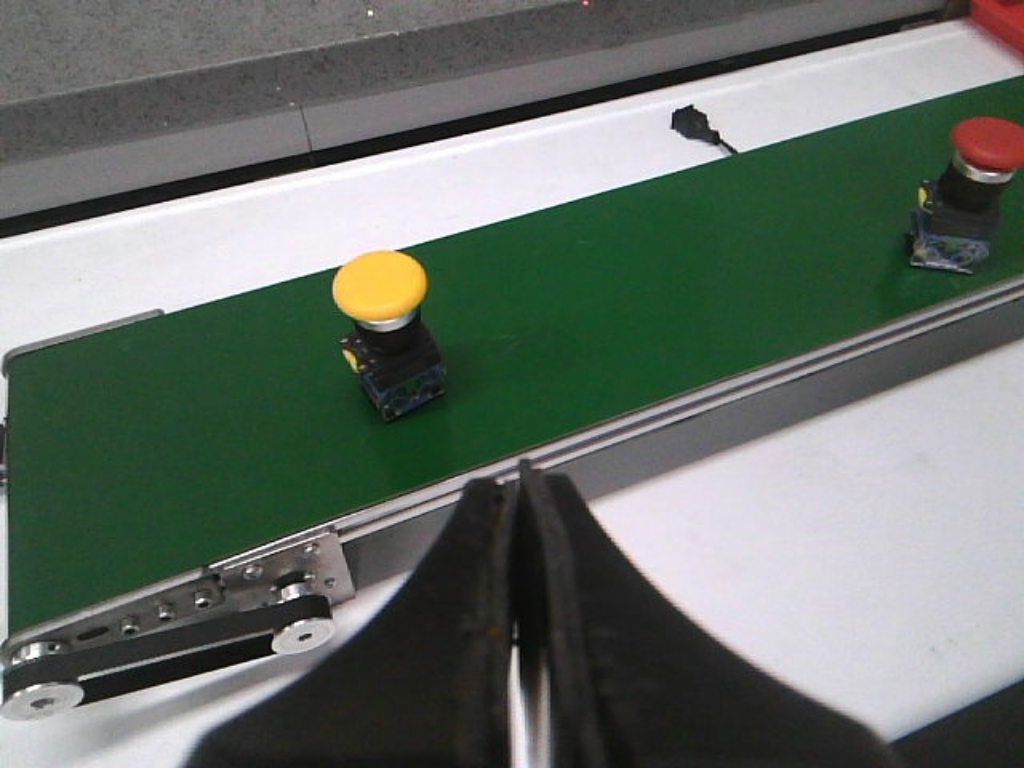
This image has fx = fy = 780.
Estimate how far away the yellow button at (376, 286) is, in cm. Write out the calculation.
Actual size ≈ 3.7 cm
Endpoints: (333, 286), (426, 286)
Size in the image = 426 - 333 = 93 px
Distance from the camera = focal length · actual size / size in the image = 780 · 3.7 / 93 = 31.0 cm
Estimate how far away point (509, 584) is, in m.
0.094
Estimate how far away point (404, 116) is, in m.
0.595
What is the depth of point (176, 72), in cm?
50.2
